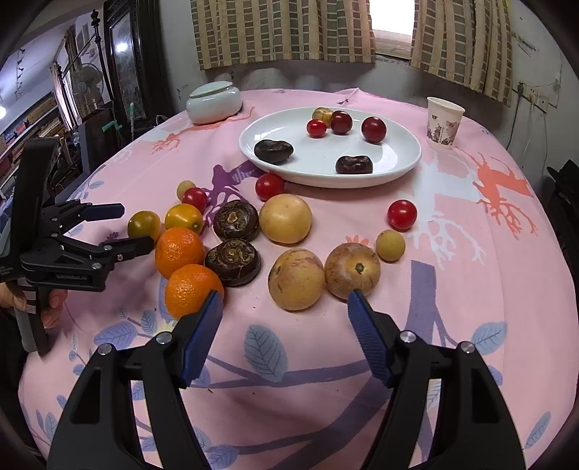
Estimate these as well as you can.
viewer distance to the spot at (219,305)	110 millimeters
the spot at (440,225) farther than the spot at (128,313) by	33 millimeters
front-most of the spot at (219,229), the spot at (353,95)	The spot at (219,229)
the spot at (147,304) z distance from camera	164 millimeters
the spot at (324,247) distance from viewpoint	189 millimeters
